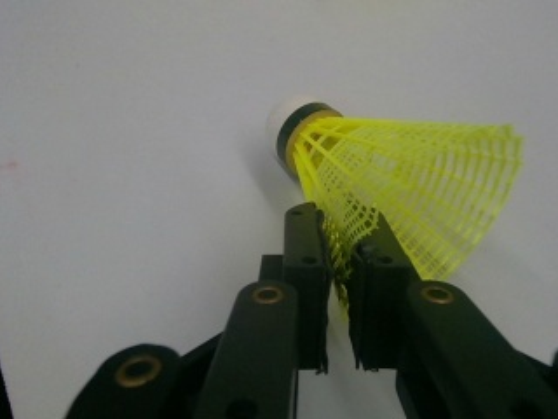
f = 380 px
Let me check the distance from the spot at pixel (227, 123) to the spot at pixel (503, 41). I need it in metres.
0.157 metres.
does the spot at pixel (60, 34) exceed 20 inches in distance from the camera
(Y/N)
N.
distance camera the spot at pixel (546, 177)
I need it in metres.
0.152 metres.
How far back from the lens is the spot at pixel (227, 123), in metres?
0.159 metres.
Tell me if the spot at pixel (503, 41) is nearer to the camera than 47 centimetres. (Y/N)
Y.
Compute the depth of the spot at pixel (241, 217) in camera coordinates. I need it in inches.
5.4 inches.
